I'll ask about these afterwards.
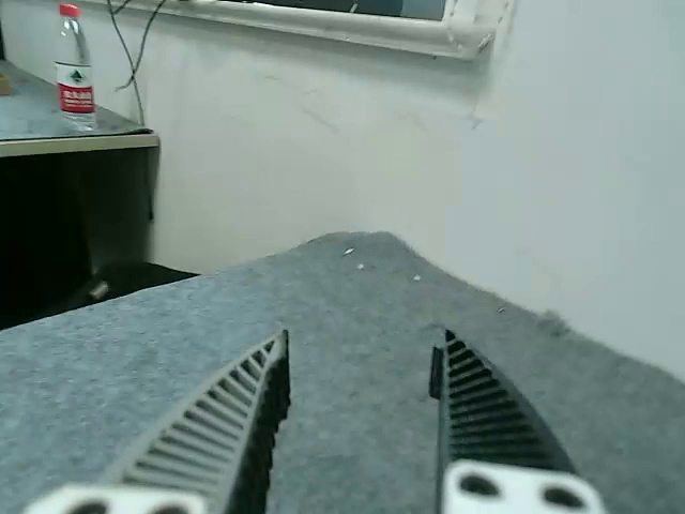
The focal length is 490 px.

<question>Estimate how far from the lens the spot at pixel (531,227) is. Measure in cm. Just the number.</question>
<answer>48.7</answer>
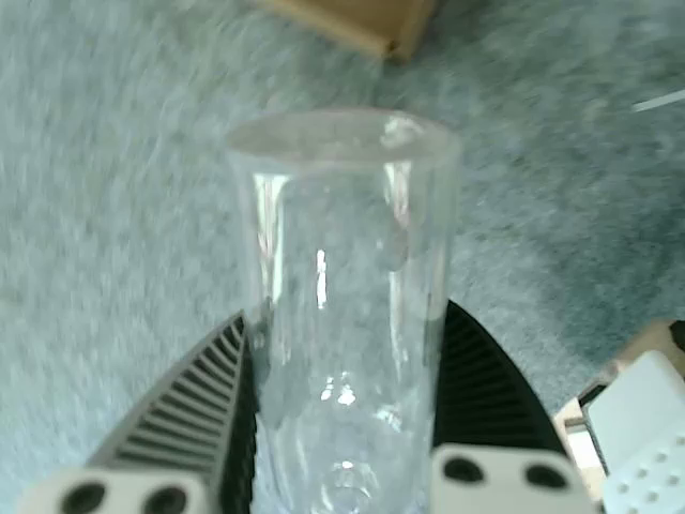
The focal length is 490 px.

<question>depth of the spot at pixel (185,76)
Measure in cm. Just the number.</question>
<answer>21.5</answer>
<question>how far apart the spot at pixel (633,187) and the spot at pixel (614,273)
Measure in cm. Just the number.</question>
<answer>3.8</answer>
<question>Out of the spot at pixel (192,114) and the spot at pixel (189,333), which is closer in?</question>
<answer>spot at pixel (192,114)</answer>
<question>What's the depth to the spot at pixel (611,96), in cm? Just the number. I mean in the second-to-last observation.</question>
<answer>42.2</answer>
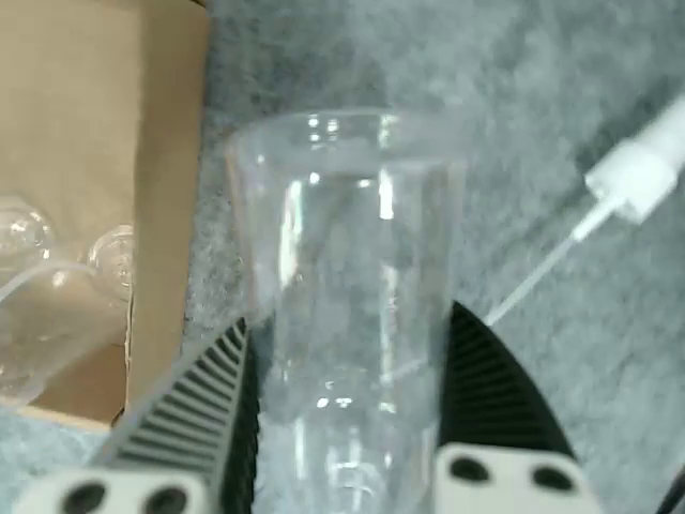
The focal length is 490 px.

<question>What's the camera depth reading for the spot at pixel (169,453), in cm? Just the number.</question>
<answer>9.8</answer>
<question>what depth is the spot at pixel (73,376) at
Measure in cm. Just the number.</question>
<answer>17.6</answer>
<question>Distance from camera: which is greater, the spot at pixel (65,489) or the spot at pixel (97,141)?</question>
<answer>spot at pixel (97,141)</answer>
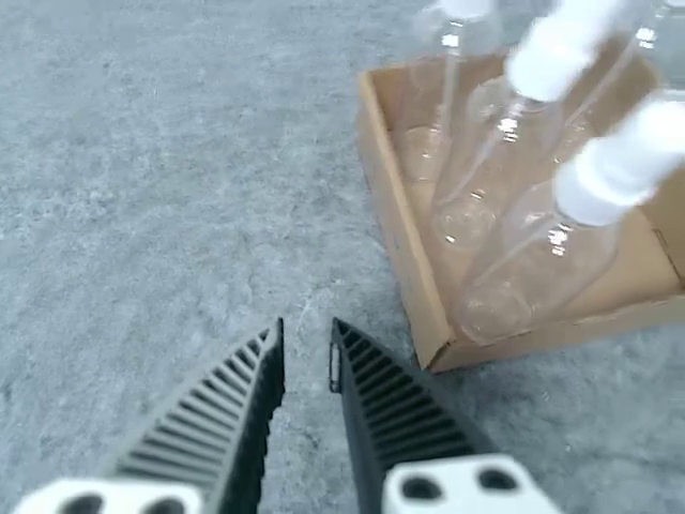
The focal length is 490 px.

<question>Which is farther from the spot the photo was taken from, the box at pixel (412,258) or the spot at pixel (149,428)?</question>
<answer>box at pixel (412,258)</answer>
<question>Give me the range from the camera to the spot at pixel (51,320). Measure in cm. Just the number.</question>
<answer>23.7</answer>
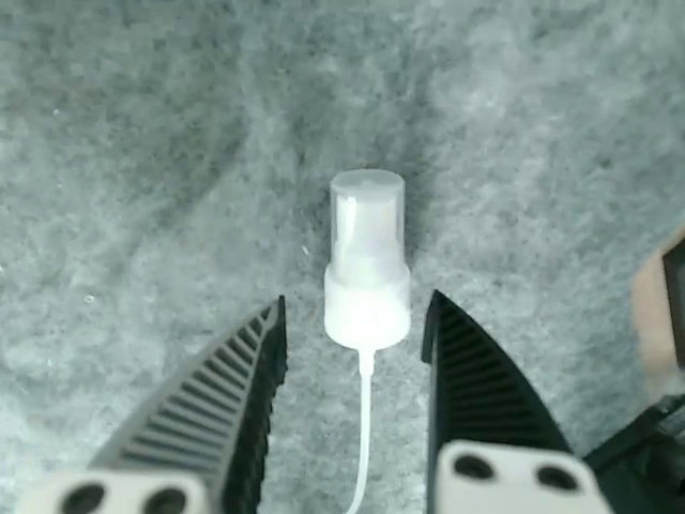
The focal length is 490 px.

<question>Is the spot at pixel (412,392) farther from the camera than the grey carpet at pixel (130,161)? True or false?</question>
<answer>True.</answer>
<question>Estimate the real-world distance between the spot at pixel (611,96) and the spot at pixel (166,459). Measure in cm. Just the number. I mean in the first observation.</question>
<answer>46.5</answer>
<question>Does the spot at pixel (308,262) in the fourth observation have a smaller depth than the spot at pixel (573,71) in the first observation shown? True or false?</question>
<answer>True.</answer>
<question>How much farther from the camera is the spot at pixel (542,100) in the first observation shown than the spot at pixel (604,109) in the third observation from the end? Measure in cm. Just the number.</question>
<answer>29.4</answer>
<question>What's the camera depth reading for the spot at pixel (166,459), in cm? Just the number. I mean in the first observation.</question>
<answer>8.1</answer>
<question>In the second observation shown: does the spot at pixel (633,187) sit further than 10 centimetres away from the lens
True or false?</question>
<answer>True.</answer>
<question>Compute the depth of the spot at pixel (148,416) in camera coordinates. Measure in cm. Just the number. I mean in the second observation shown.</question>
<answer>10.3</answer>
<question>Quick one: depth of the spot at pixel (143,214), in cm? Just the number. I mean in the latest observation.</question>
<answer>13.1</answer>
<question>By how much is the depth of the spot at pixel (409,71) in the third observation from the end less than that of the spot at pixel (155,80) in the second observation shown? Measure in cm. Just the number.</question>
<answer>5.2</answer>
